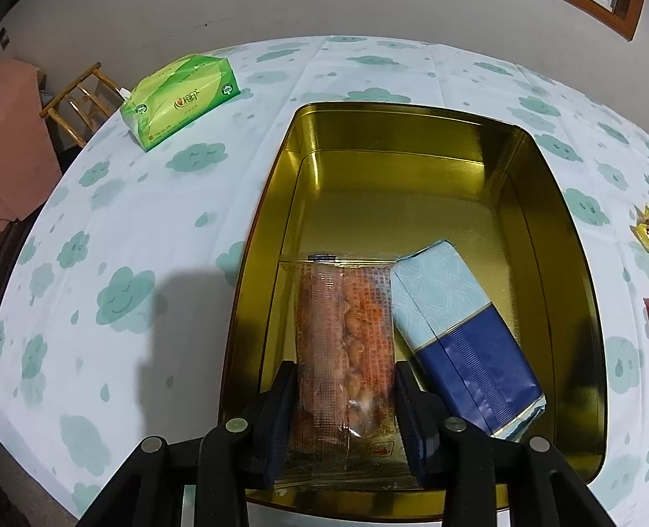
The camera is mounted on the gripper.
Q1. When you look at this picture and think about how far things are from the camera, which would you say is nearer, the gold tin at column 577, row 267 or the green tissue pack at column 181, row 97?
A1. the gold tin

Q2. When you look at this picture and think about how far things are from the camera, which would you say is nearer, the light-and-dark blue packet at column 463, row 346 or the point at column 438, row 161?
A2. the light-and-dark blue packet at column 463, row 346

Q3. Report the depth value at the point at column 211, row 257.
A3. 19.5 centimetres

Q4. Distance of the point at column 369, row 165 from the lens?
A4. 21.9 centimetres

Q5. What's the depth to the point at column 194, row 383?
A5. 15.2 centimetres

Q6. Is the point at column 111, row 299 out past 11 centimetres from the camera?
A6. yep

